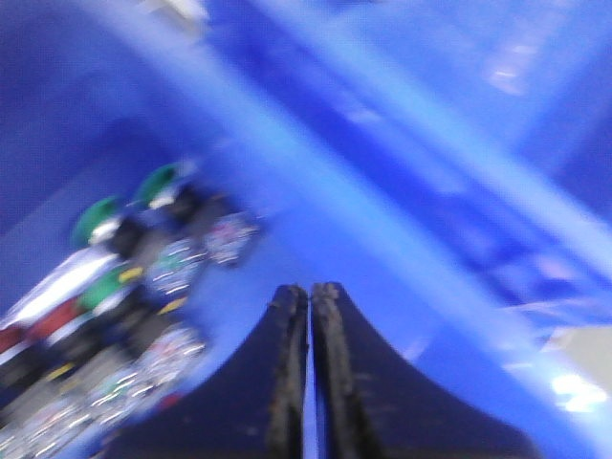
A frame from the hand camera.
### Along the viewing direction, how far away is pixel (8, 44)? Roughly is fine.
9 inches

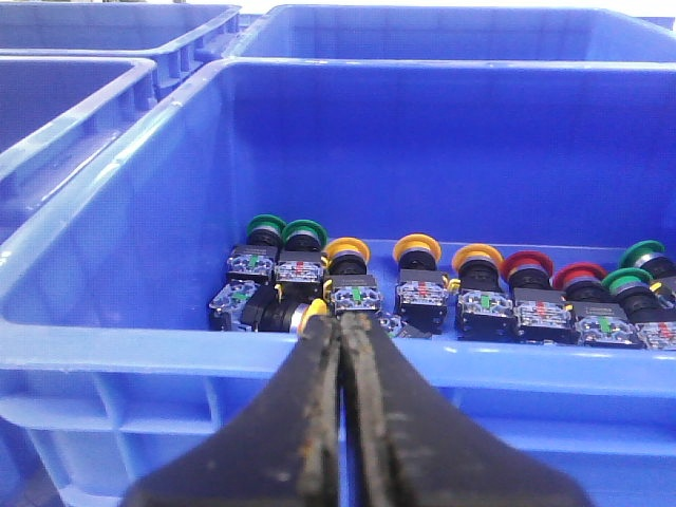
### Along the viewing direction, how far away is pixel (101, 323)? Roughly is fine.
8 inches

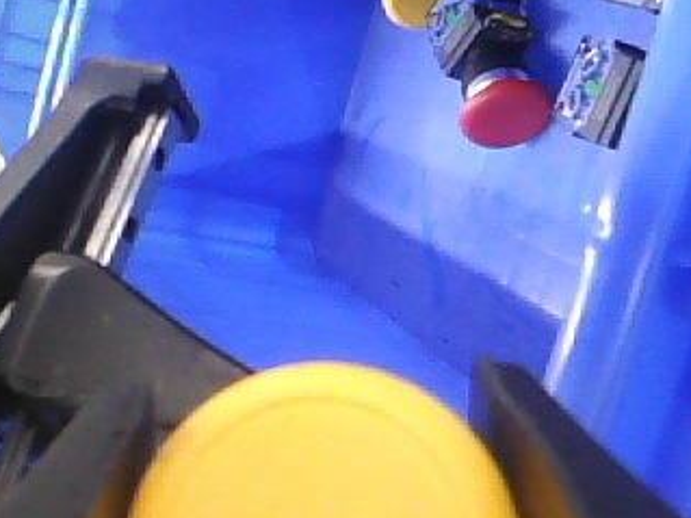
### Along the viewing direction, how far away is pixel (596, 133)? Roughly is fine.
15 inches

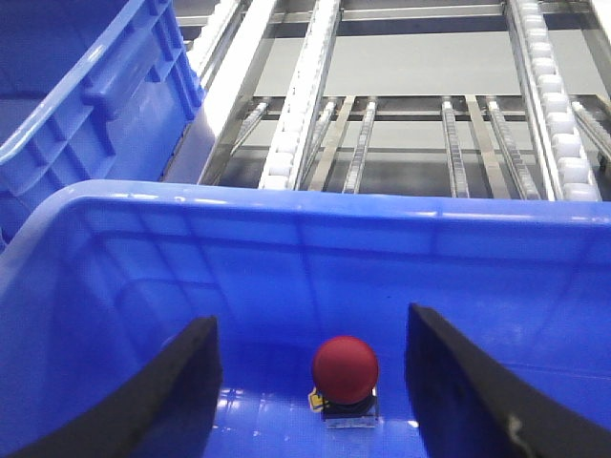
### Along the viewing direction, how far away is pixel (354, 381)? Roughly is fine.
10 inches

